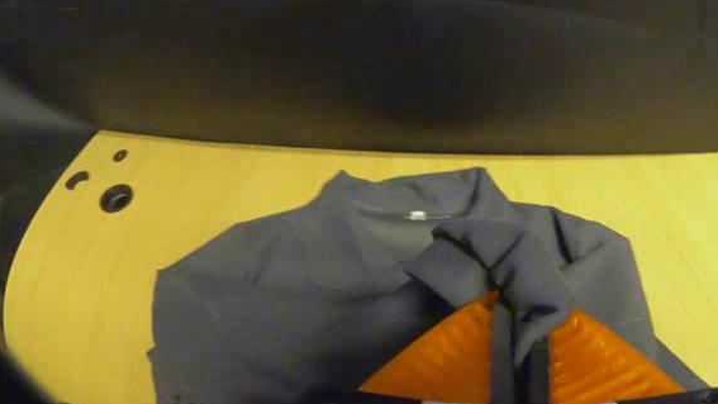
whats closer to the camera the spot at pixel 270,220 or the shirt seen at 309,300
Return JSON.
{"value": "shirt seen at 309,300"}

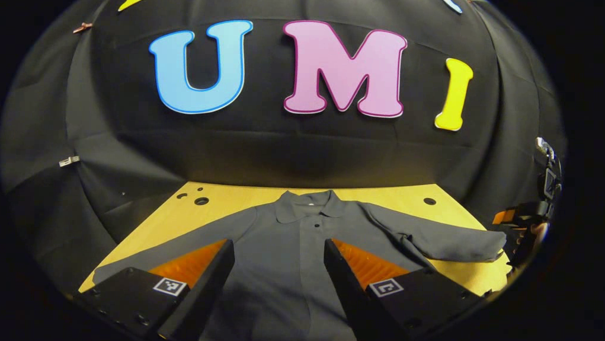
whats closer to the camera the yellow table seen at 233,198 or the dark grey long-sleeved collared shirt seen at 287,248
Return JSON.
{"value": "dark grey long-sleeved collared shirt"}

